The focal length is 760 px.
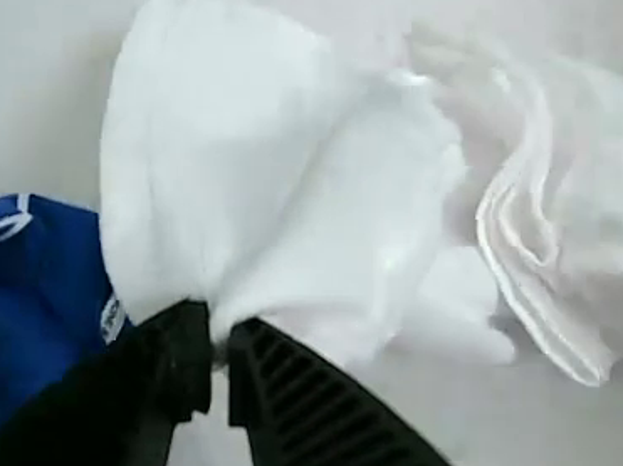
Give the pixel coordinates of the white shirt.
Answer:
[284, 188]

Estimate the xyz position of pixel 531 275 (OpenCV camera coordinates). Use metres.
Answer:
(0.074, 0.014, 0.264)

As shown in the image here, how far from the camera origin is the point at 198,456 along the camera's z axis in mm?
325

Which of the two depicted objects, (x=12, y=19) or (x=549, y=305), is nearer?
(x=549, y=305)

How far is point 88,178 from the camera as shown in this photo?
349 mm

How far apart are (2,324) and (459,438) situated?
0.19 metres

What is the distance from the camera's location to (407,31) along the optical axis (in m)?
0.33

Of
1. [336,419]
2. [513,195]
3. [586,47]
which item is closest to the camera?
[336,419]

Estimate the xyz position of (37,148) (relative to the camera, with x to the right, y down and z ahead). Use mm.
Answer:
(-132, -41, 357)

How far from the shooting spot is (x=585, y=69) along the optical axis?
11.92 inches

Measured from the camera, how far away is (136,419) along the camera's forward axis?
10.2 centimetres

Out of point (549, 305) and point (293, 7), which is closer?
point (549, 305)

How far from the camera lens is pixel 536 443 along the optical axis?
0.30 m

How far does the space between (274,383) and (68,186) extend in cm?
26.4

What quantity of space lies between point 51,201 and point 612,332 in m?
0.23

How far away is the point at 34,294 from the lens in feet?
1.04

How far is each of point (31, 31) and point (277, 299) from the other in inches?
10.88

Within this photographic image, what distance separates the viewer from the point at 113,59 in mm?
354
